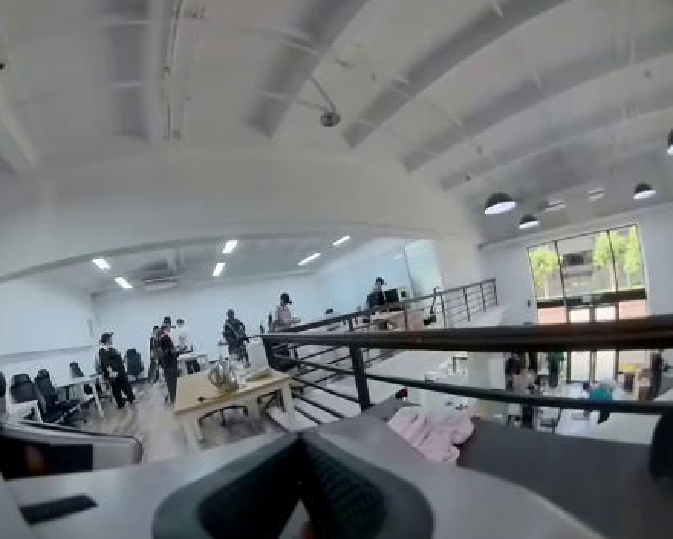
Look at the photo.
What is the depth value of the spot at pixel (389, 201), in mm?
4024 mm

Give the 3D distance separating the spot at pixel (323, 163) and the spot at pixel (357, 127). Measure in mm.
795 mm

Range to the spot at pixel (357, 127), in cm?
341.6 cm

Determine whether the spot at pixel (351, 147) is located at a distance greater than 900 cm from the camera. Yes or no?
no

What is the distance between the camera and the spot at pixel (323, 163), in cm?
335.4 cm

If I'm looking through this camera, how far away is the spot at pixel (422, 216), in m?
4.567 m

